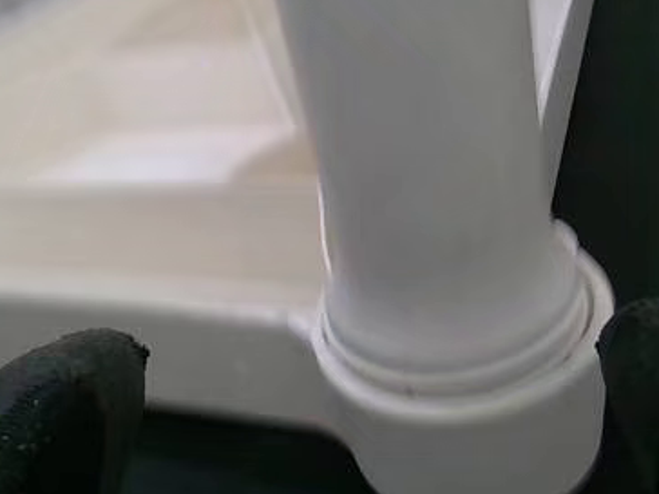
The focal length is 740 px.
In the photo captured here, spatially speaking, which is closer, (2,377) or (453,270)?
(2,377)

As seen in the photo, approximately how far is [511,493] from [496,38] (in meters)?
0.082

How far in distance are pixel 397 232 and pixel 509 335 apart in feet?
0.090

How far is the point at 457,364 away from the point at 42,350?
70mm

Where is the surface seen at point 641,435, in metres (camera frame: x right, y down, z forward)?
(0.038, 0.023, 0.088)

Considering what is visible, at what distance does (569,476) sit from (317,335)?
0.181ft

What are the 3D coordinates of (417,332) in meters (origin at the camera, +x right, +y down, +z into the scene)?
(0.015, 0.015, 0.127)

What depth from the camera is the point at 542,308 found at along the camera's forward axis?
12.7cm

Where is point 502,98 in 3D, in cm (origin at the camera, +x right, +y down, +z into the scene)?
(2.7, -2.3, 11.3)

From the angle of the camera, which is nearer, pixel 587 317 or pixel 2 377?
pixel 2 377

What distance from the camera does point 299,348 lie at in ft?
0.503

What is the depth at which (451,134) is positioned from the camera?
0.363ft

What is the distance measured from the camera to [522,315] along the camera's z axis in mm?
126

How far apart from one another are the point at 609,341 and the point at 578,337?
0.031m

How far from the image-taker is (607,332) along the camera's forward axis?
10.0 centimetres

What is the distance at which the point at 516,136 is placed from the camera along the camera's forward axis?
0.386 feet

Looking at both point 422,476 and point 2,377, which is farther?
point 422,476

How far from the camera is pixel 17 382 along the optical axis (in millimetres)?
75

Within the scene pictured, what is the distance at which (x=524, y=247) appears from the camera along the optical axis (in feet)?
0.411

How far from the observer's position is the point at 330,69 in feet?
0.357
